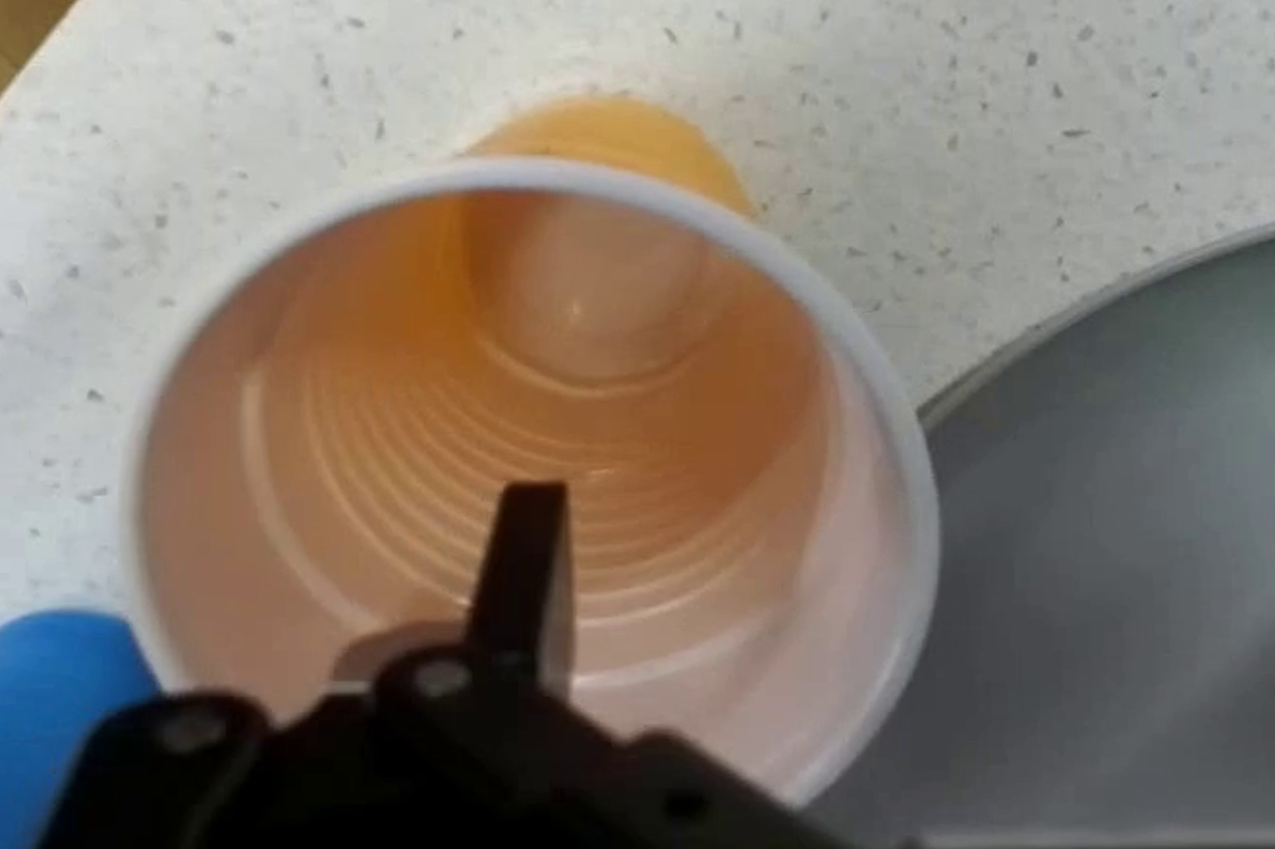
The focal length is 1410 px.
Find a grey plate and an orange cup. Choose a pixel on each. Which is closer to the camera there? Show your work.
Grey plate: at (1131, 703), depth ≈ 30.0 cm
Orange cup: at (531, 317), depth ≈ 27.0 cm
Comparison: 27.0 < 30.0
Closer: orange cup
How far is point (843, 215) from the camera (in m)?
0.264
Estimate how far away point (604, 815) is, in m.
0.090
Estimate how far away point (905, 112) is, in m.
0.257
